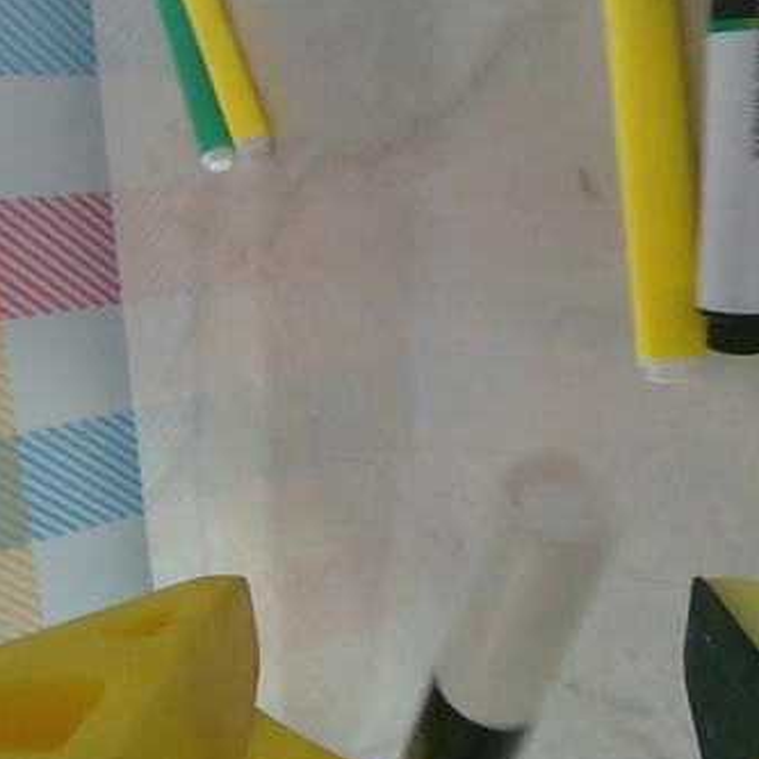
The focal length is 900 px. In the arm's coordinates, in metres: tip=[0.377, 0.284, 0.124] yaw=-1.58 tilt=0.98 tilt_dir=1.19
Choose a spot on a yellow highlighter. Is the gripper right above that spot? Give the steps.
Yellow highlighter: pixel (646, 124)
Spot straight below the gripper: (559, 590)
Gap right in the image ≈ -0.069 m, ignoring height (the point only appears right of the landing spot because of the viewpoint)
Gap up in the image ≈ 0.053 m
Image right, in the arm's axes = (cos(yaw), sin(yaw)) = (cos(-1.58), sin(-1.58)) = (-0.009, -1.000)
Image up, in the arm's axes = (-sin(yaw), cos(yaw)) = (1.000, -0.009)
Move = gap right × image right + gap up × image up = -0.069 × (-0.009, -1.000) + 0.053 × (1.000, -0.009) = (0.054, 0.069) m
Target = tip + move = (0.377, 0.284) + (0.054, 0.069) = (0.431, 0.353) m
Length of the move = √(0.054² + 0.069²) = 0.088 m
Lined up (within 0.02 m)? 0.088 ≥ 0.02, so no
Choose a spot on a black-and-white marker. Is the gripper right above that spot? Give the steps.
Black-and-white marker: pixel (744, 78)
Spot straight below the gripper: (559, 590)
Gap right in the image ≈ -0.043 m, ignoring height (the point only appears right of the landing spot because of the viewpoint)
Gap up in the image ≈ 0.062 m
Image right, in the arm's axes = (cos(yaw), sin(yaw)) = (cos(-1.58), sin(-1.58)) = (-0.009, -1.000)
Image up, in the arm's axes = (-sin(yaw), cos(yaw)) = (1.000, -0.009)
Move = gap right × image right + gap up × image up = -0.043 × (-0.009, -1.000) + 0.062 × (1.000, -0.009) = (0.062, 0.042) m
Target = tip + move = (0.377, 0.284) + (0.062, 0.042) = (0.439, 0.326) m
Length of the move = √(0.062² + 0.042²) = 0.075 m
Lined up (within 0.02 m)? 0.075 ≥ 0.02, so no
